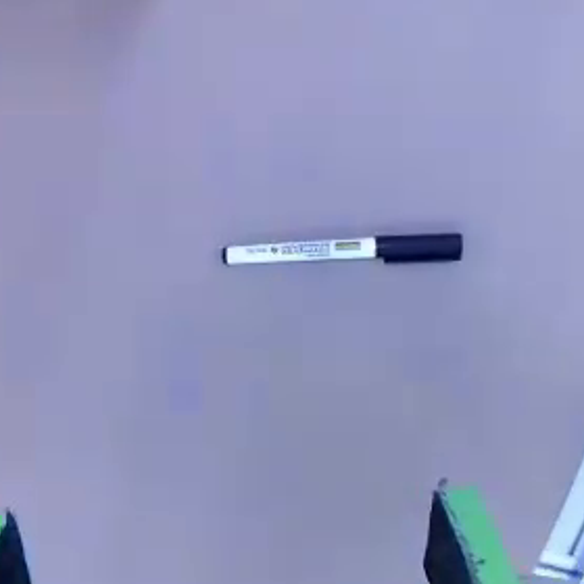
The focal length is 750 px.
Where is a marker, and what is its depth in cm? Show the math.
Pixel: (418, 249)
Endpoints: (224, 250), (461, 247)
Size in pixels = sqrt((461 - 224)^2 + (250 - 247)^2) = 237 px
Physical size: about 13.7 cm
Distance = focal length * physical size / size in pixels = 750 * 13.7 / 237 = 43.4 cm
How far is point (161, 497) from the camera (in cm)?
46.5
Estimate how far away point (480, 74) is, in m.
0.40
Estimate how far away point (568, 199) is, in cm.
40.7
